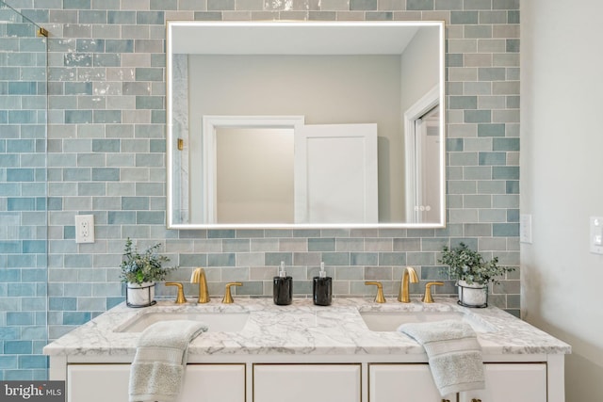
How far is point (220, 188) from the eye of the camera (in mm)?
1726

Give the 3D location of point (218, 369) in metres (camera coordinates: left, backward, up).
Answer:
(0.26, -1.16, -0.53)

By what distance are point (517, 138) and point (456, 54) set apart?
1.58ft

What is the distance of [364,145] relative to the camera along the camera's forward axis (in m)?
1.73

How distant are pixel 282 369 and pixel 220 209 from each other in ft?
2.67

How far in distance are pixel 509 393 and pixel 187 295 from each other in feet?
4.32

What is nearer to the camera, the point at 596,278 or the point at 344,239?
the point at 596,278

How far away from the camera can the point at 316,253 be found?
1.72 metres

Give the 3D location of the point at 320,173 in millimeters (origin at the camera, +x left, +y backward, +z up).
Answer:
(-90, -1729, 128)

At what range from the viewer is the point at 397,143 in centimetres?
173

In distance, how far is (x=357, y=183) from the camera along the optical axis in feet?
5.67

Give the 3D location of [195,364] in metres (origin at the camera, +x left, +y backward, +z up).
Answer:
(0.33, -1.16, -0.51)

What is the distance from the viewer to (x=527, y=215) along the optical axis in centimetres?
165

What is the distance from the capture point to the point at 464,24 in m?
1.71

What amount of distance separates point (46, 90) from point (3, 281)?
89cm

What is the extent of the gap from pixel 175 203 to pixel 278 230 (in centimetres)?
49

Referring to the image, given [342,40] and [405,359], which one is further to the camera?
[342,40]

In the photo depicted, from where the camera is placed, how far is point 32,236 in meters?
1.70

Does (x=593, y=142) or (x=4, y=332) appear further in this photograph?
(x=4, y=332)

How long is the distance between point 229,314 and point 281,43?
49.1 inches

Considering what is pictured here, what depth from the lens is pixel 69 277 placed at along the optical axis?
5.62ft
